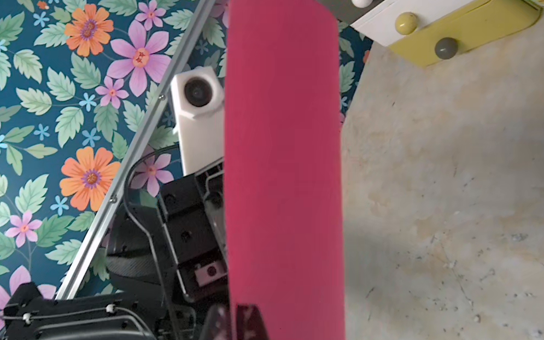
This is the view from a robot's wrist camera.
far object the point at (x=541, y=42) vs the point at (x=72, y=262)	the point at (x=72, y=262)
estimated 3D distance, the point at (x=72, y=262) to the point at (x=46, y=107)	0.284 m
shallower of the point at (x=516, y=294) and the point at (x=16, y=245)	the point at (x=516, y=294)
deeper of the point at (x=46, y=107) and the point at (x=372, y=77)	the point at (x=372, y=77)
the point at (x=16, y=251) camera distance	0.664 m
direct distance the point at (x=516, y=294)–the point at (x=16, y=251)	0.757 m
